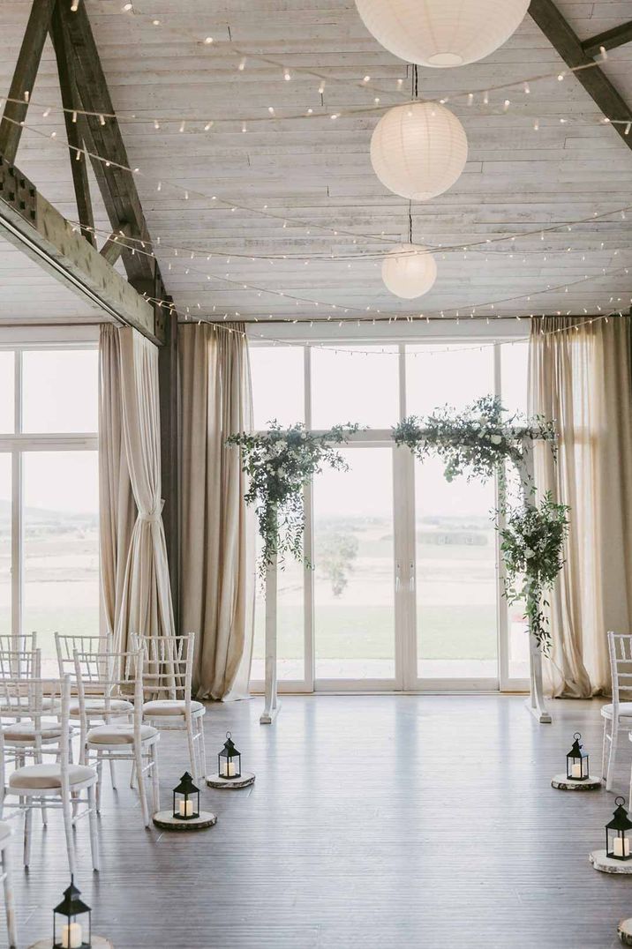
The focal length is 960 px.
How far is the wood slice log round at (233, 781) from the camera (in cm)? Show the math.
Endpoints: (205, 782), (255, 780)
Physical span ~ 30.3 cm
Span in the image = sqrt((255 - 205)**2 + (782 - 780)**2) = 50 px
Depth = focal length * physical span / span in the image = 960 * 30.3 / 50 = 581.8 cm
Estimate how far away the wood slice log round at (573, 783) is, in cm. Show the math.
Endpoints: (551, 783), (602, 784)
Physical span ~ 30.9 cm
Span in the image = sqrt((602 - 551)**2 + (784 - 783)**2) = 51 px
Depth = focal length * physical span / span in the image = 960 * 30.9 / 51 = 581.6 cm
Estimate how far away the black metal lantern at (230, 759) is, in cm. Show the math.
Endpoints: (228, 733), (228, 780)
Physical span ~ 29.1 cm
Span in the image = 780 - 733 = 47 px
Depth = focal length * physical span / span in the image = 960 * 29.1 / 47 = 594.4 cm
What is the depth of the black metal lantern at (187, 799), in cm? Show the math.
Endpoints: (186, 771), (186, 821)
Physical span ~ 27.2 cm
Span in the image = 821 - 771 = 50 px
Depth = focal length * physical span / span in the image = 960 * 27.2 / 50 = 522.2 cm
